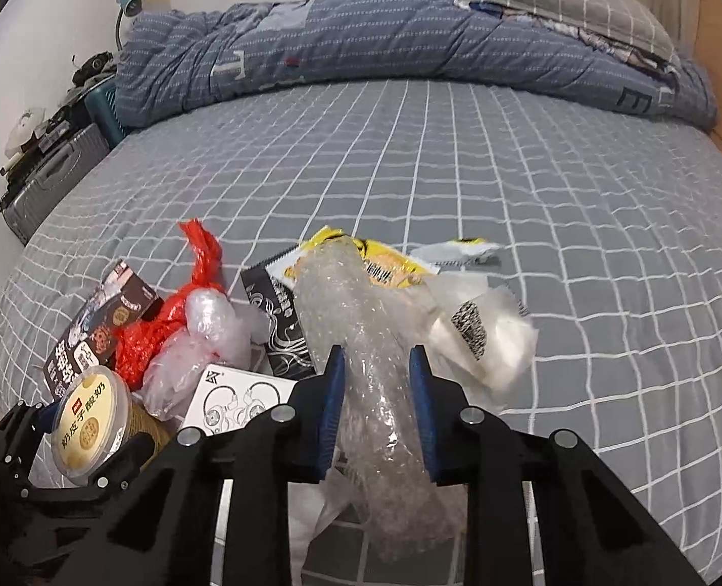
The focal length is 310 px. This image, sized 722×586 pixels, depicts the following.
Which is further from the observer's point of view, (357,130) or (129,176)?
(129,176)

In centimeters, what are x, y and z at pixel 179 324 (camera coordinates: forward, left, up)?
(20.8, 13.9, -2.5)

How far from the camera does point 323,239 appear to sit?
0.266 meters

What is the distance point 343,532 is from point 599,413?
182 mm

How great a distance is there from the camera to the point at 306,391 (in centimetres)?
9.1

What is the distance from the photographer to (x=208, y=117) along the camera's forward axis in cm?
66.9

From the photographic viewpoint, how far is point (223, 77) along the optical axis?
661mm

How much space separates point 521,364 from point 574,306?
0.092 meters

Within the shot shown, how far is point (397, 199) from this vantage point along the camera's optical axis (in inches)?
12.53

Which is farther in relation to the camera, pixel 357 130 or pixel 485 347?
pixel 357 130

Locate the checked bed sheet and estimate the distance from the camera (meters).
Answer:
[474, 163], 0.354 meters

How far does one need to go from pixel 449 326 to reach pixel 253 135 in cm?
53.3

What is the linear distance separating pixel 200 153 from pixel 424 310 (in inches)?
21.81

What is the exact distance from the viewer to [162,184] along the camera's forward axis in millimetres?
443

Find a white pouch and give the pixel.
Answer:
(483, 338)

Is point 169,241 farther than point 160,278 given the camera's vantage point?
Yes

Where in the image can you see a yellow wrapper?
[388,264]

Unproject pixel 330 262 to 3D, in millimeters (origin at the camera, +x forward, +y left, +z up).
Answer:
(154, 15, 15)

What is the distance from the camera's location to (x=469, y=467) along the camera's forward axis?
6.2 centimetres

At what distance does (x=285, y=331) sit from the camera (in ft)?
0.754
